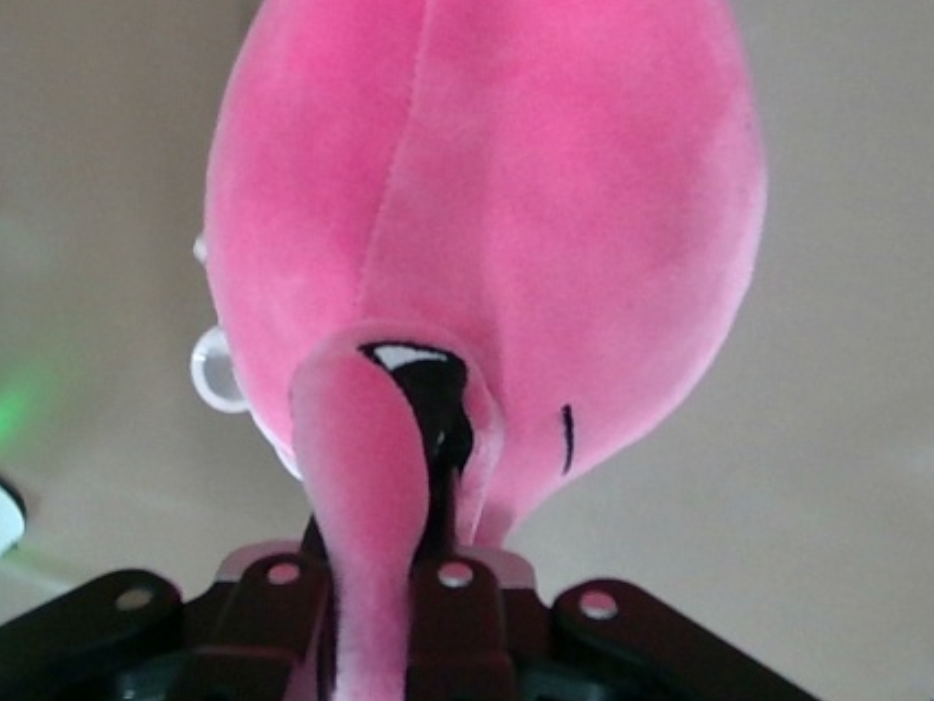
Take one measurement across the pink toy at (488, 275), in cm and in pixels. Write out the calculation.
Real size ≈ 11.1 cm
Edges: (231, 345), (764, 202)
Size in pixels = sqrt((764 - 231)^2 + (345 - 202)^2) = 552 px
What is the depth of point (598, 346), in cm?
15.8
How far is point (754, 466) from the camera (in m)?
0.649
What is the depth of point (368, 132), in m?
0.153
